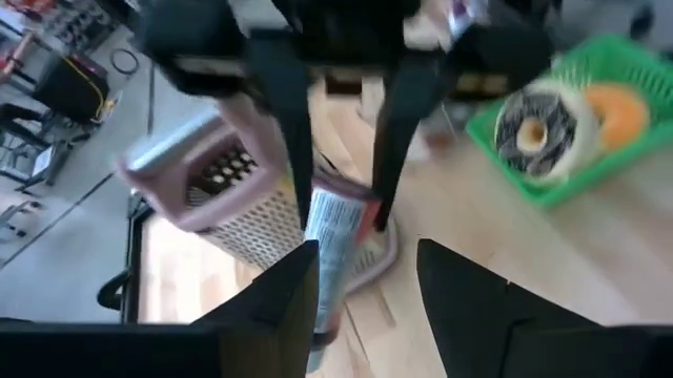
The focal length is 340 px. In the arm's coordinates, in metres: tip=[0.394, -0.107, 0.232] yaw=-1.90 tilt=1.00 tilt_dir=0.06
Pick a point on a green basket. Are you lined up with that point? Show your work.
Green basket: pixel (606, 59)
Where the gripper would land if it went straight down: (496, 342)
Offset right in the picture ≈ 0.158 m
Offset up in the picture ≈ 0.238 m
Picture right, in the arm's axes = (cos(yaw), sin(yaw)) = (cos(-1.90), sin(-1.90)) = (-0.323, -0.946)
Picture up, in the arm's axes = (-sin(yaw), cos(yaw)) = (0.946, -0.323)
Move = offset right × picture right + offset up × picture up = 0.158 × (-0.323, -0.946) + 0.238 × (0.946, -0.323) = (0.174, -0.226) m
Goal = tip + move = (0.394, -0.107) + (0.174, -0.226) = (0.568, -0.333) m
Length of the move = √(0.174² + (-0.226)²) = 0.285 m
Lined up (within 0.02 m)? 0.285 ≥ 0.02, so no
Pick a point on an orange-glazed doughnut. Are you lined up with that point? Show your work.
Orange-glazed doughnut: pixel (620, 106)
Where the gripper would land if it went straight down: (496, 342)
Offset right in the picture ≈ 0.150 m
Offset up in the picture ≈ 0.181 m
Picture right, in the arm's axes = (cos(yaw), sin(yaw)) = (cos(-1.90), sin(-1.90)) = (-0.323, -0.946)
Picture up, in the arm's axes = (-sin(yaw), cos(yaw)) = (0.946, -0.323)
Move = offset right × picture right + offset up × picture up = 0.150 × (-0.323, -0.946) + 0.181 × (0.946, -0.323) = (0.123, -0.200) m
Goal = tip + move = (0.394, -0.107) + (0.123, -0.200) = (0.517, -0.307) m
Length of the move = √(0.123² + (-0.200)²) = 0.235 m
Lined up (within 0.02 m)? 0.235 ≥ 0.02, so no
